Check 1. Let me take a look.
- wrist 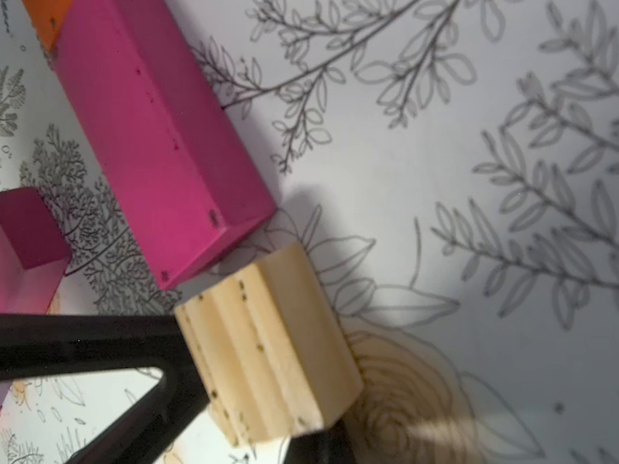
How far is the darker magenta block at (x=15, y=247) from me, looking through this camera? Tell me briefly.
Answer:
Roughly 14 cm from the viewpoint.
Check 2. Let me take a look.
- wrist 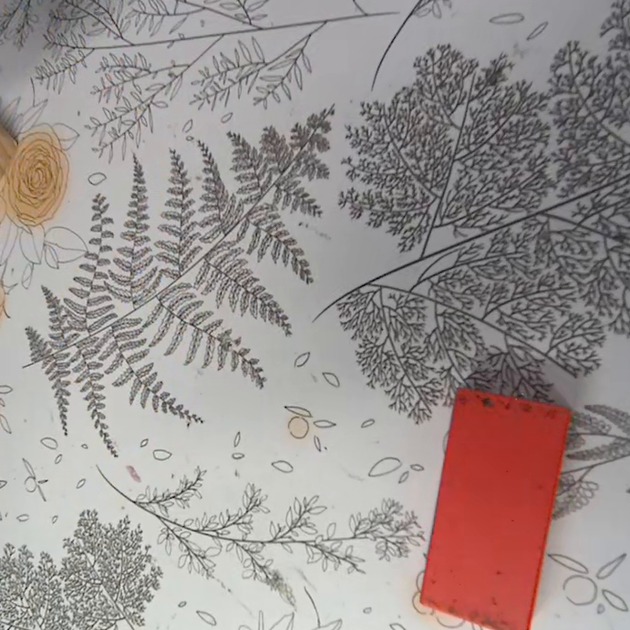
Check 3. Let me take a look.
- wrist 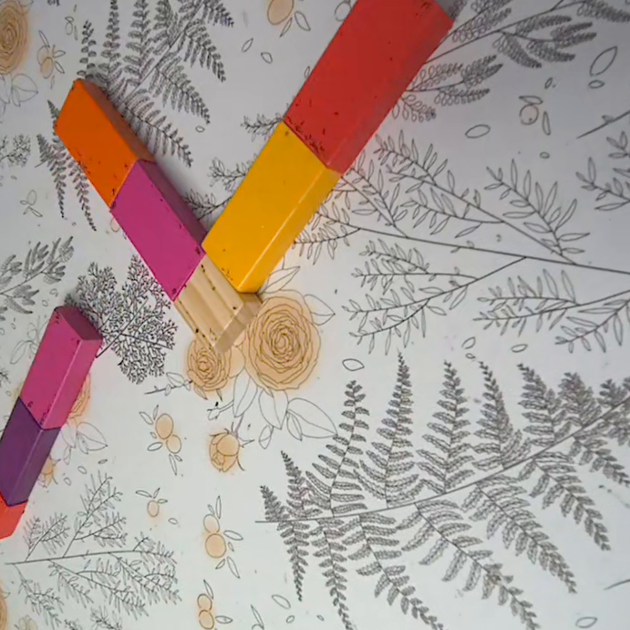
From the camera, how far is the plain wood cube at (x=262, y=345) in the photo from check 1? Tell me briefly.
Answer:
I'd estimate 8 cm.
